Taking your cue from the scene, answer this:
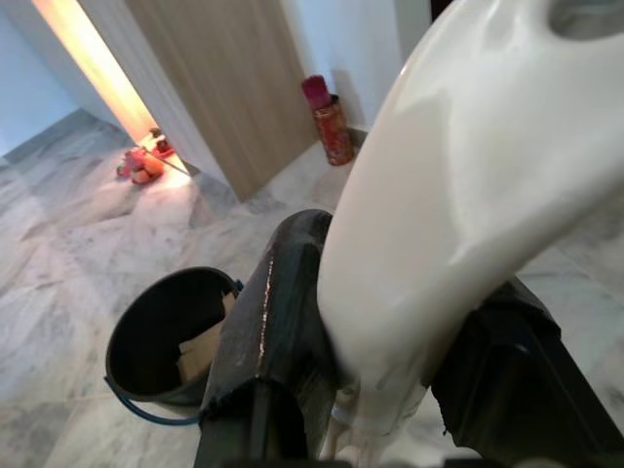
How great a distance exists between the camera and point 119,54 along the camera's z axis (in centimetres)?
123.1

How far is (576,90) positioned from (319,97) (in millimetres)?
1201

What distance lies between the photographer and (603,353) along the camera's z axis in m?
0.79

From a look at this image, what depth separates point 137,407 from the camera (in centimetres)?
78.2

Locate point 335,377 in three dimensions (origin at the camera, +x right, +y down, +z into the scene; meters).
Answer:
(0.004, 0.025, 0.067)

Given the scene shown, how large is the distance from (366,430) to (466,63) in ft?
0.24

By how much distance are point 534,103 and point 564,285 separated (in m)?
0.98

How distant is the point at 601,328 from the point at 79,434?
1.20 metres

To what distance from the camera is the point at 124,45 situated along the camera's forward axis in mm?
1141

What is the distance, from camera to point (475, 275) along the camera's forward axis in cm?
6.8

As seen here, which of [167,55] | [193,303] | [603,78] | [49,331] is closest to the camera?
[603,78]

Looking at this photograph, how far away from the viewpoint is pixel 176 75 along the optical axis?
1065 millimetres

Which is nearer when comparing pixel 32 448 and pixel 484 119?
pixel 484 119

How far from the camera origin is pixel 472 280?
0.07 m

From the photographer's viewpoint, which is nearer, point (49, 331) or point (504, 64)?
point (504, 64)

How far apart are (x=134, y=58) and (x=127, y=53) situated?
3.5 cm

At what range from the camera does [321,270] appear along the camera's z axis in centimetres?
6.4

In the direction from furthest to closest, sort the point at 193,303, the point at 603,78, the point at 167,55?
the point at 167,55 > the point at 193,303 > the point at 603,78

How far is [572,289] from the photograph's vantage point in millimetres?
863

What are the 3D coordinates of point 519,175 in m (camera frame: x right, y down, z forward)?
(0.033, -0.008, 0.062)

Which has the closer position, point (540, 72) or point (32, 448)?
point (540, 72)

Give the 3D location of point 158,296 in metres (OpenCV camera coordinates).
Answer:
(-0.330, 0.149, 0.846)

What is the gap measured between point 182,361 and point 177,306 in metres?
0.12
